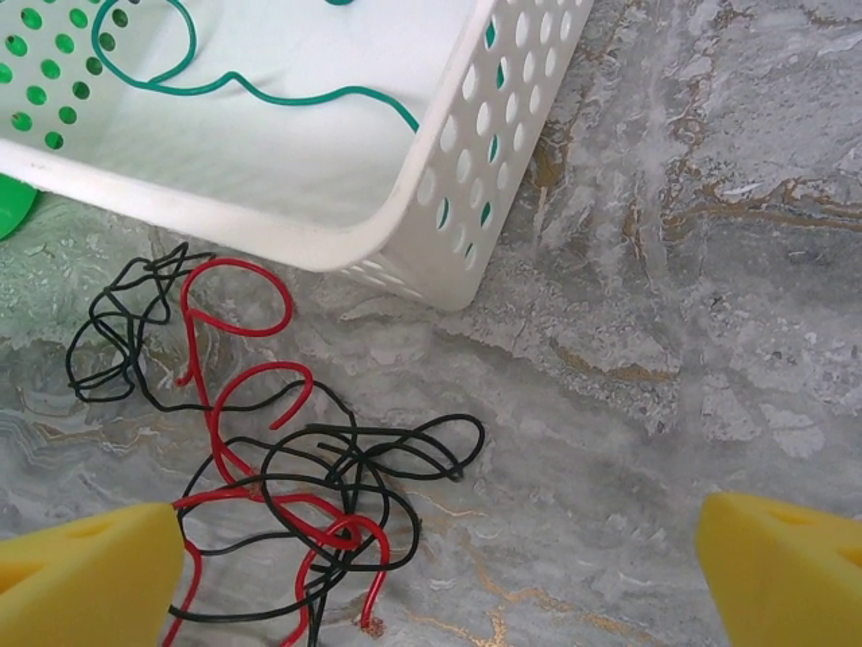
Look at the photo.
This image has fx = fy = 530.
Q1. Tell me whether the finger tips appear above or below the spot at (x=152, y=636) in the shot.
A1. Above

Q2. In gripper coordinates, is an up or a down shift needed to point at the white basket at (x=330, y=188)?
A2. Up

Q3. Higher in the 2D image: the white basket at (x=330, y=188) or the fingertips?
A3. The white basket at (x=330, y=188)

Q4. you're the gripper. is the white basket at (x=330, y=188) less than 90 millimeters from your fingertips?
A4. Nope

